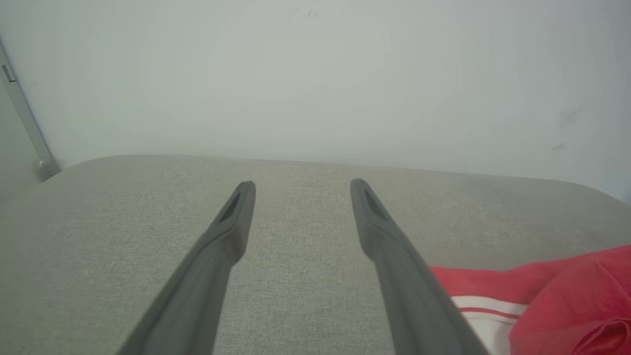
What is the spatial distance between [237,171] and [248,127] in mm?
223

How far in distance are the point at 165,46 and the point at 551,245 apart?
0.746 meters

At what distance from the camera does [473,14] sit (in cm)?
50.1

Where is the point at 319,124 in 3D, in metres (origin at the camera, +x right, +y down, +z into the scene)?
(0.013, -0.110, 0.603)

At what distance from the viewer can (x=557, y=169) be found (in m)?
0.716

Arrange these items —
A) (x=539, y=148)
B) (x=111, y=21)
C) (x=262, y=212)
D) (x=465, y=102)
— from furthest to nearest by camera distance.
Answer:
(x=539, y=148) → (x=465, y=102) → (x=111, y=21) → (x=262, y=212)

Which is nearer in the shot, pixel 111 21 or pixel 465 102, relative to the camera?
pixel 111 21

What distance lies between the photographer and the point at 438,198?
378mm

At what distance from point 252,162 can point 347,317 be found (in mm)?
311

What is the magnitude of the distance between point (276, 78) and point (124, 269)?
44.9cm

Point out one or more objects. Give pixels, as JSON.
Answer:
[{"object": "garment", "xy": [543, 291]}]

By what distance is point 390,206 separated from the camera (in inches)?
13.59

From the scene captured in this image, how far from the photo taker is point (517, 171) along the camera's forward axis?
0.709 m

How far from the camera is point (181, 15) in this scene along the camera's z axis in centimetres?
47.5

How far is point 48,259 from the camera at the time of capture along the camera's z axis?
0.225 meters

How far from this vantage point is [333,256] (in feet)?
0.846

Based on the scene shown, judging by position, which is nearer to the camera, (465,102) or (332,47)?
(332,47)

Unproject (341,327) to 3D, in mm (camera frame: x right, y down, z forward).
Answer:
(22, 129, 196)
